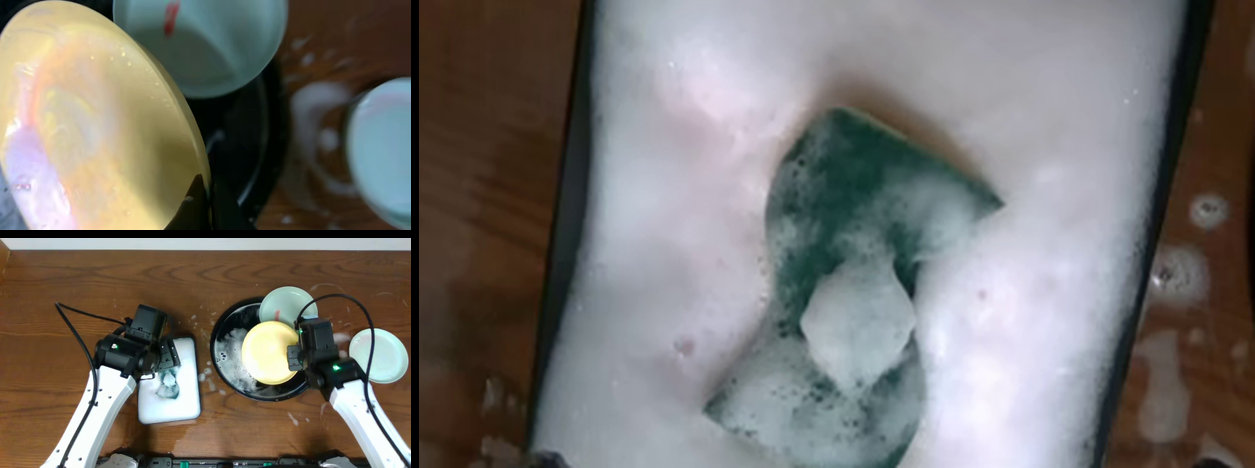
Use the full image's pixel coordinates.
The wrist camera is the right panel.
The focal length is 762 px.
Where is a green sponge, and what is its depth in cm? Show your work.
Pixel: (851, 296)
Opposite edges: (786, 464), (905, 140)
Size in pixels = √((905 − 786)² + (464 − 140)²) = 345 px
True size ≈ 11.4 cm
Distance = focal length × true size / size in pixels = 762 × 11.4 / 345 = 25.2 cm
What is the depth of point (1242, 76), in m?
0.279
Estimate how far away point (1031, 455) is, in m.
0.255
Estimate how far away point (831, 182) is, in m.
0.238
